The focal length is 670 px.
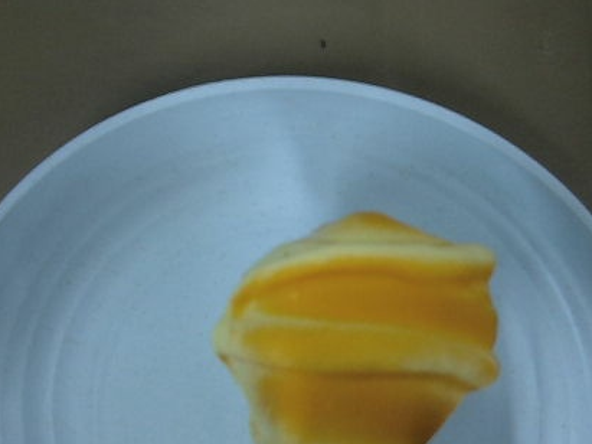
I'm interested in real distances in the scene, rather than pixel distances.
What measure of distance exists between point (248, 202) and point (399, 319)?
7.1cm

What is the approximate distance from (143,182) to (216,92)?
34 millimetres

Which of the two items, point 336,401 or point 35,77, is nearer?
point 336,401

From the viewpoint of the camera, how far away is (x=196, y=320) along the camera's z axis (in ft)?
0.646

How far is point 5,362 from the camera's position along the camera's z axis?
7.57 inches

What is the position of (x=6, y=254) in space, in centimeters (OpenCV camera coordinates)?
(-7.7, 0.9, 17.9)

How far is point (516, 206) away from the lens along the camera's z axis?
0.580 feet

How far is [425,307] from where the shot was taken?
0.136 m

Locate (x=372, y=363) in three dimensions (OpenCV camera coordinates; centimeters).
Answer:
(1.5, 2.8, 13.1)

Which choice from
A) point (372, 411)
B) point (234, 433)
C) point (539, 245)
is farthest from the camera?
point (234, 433)

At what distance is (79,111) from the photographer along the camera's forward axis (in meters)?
0.194

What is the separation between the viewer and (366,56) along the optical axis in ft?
0.614

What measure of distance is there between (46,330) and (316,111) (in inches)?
3.95

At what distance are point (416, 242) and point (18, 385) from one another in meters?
0.126

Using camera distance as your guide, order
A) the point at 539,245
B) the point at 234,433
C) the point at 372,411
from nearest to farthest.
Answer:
the point at 372,411 < the point at 539,245 < the point at 234,433

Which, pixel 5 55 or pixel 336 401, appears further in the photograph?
pixel 5 55

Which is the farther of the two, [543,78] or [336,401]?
[543,78]

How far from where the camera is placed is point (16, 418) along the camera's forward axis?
19.7 cm

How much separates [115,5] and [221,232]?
0.071 m

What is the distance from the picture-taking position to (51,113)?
0.637 ft

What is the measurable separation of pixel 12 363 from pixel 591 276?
0.532 feet

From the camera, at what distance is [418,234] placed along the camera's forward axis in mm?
149

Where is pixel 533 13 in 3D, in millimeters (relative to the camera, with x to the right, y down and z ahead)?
(65, -57, 183)
